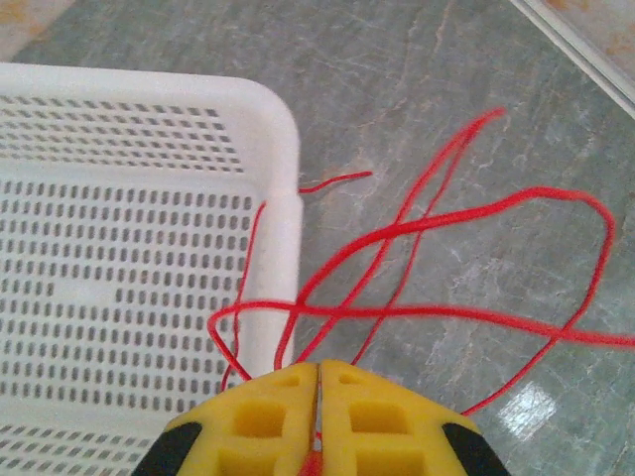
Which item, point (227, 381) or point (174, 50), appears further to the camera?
point (174, 50)

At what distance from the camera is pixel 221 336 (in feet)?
0.971

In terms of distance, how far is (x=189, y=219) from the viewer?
1.021 ft

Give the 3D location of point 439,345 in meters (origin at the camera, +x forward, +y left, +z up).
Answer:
(0.293, -0.089, -0.084)

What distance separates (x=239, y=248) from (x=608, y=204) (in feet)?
0.937

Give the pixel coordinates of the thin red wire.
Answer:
(446, 217)

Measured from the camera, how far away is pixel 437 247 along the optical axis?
0.979ft

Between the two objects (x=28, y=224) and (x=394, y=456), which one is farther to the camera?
(x=28, y=224)

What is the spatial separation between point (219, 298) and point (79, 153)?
149mm

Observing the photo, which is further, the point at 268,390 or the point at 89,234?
the point at 89,234

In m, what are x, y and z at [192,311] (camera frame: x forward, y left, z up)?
(0.298, 0.099, -0.059)

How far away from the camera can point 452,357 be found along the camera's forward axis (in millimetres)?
291

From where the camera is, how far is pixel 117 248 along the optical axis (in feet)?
0.999

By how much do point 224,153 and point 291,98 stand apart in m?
0.085

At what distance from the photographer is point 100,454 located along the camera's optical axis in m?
0.268

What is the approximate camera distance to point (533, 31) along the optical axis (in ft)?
1.011

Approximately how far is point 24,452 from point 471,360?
32.1 cm

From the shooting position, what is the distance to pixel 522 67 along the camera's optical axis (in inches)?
12.05
